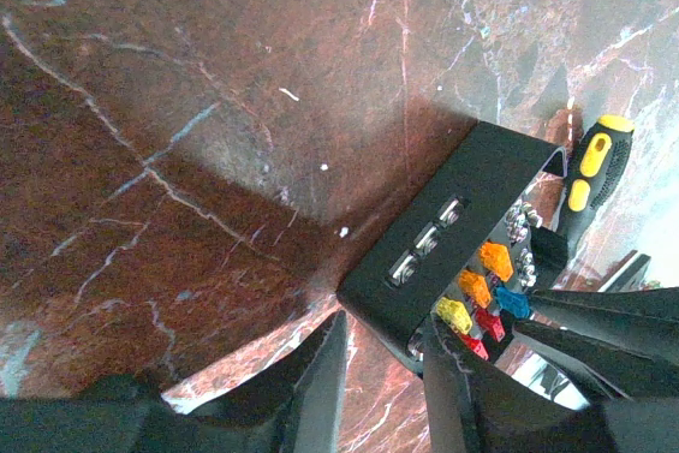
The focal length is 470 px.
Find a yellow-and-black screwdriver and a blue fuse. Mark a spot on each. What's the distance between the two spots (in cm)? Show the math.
Yellow-and-black screwdriver: pixel (602, 153), depth ≈ 23.4 cm
Blue fuse: pixel (513, 303), depth ≈ 19.0 cm
Difference across the image ≈ 9.1 cm
Depth difference = 23.4 - 19.0 = 4.4 cm
Distance = √(difference across the image² + depth difference²) = √(9.1² + 4.4²) = 10.1 cm
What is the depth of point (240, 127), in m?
0.106
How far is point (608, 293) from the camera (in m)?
0.161
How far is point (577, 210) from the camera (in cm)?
25.4
